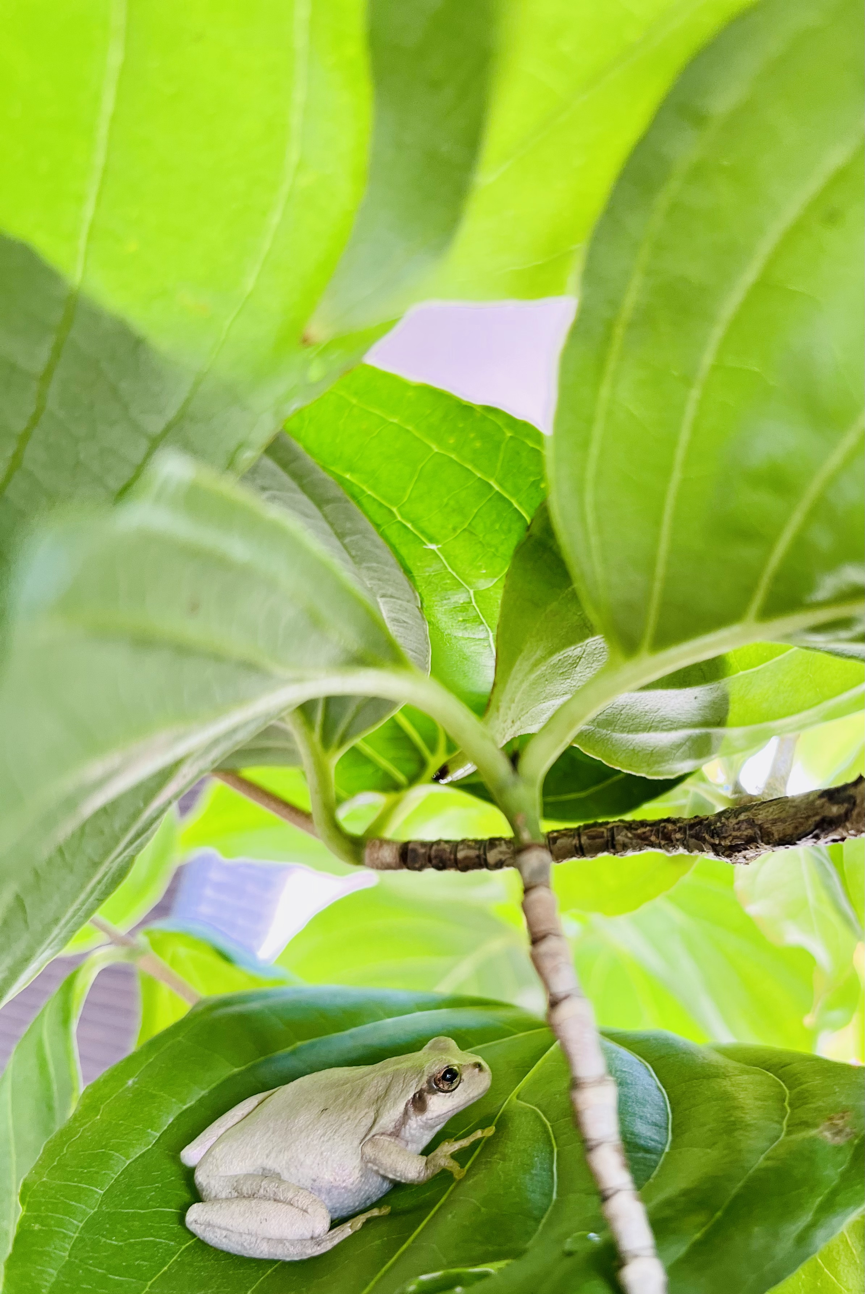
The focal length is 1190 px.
the green leaf seen at (435, 501) vs the spot at (347, 137) depth delta: 5 cm
lens-to-white frog distance: 13 cm
viewer distance to the spot at (126, 542): 7 cm
Euclidean the spot at (142, 1090)–the green leaf seen at (435, 501): 7 cm
